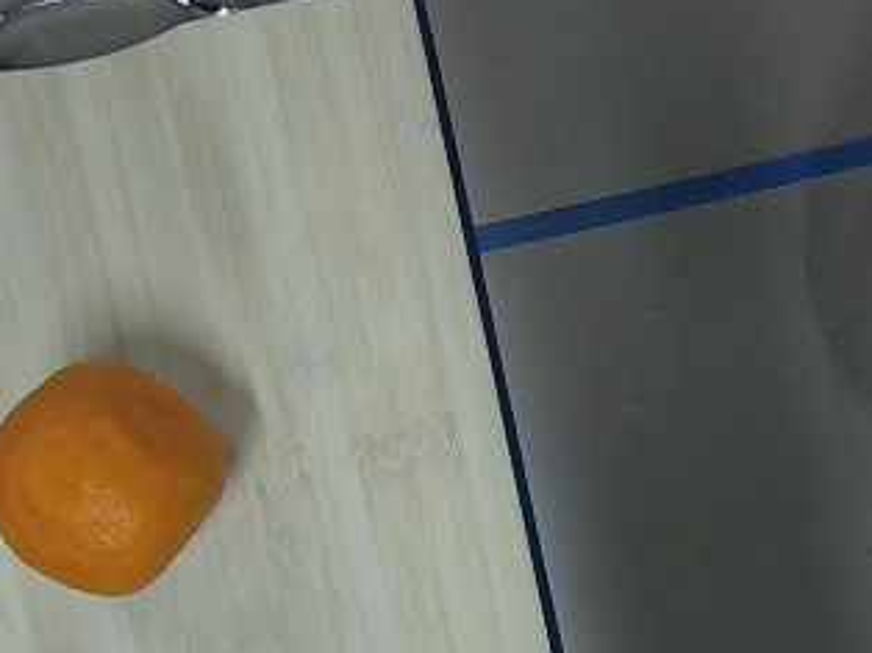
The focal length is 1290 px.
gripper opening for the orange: 0.070 m
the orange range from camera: 0.415 m
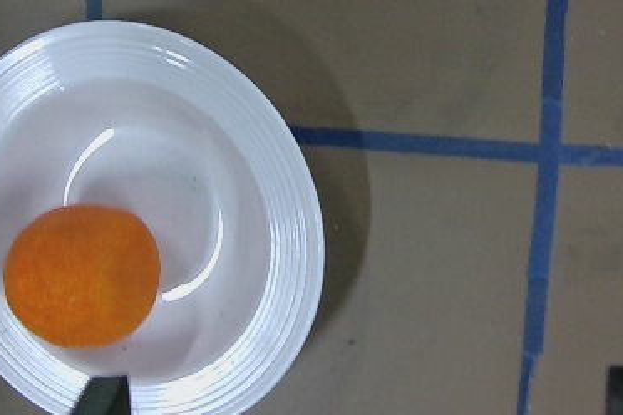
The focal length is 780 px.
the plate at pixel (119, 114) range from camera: 0.419 m
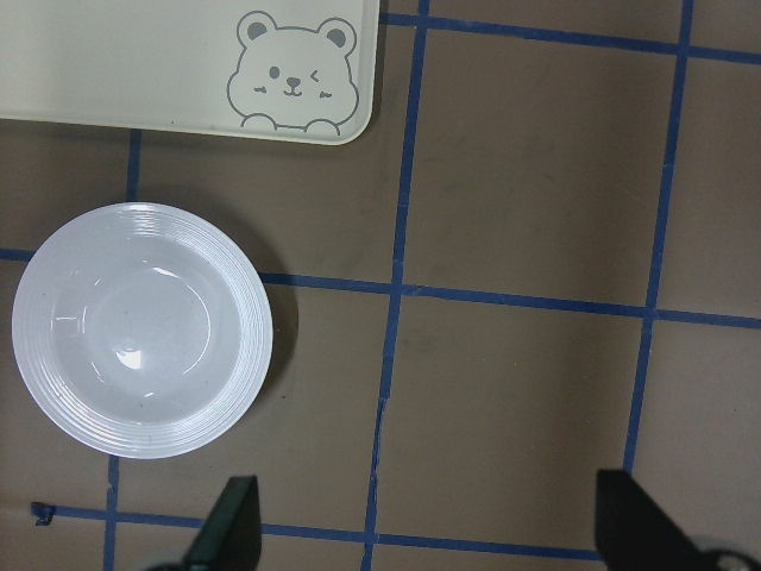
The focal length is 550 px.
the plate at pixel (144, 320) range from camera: 0.503 m
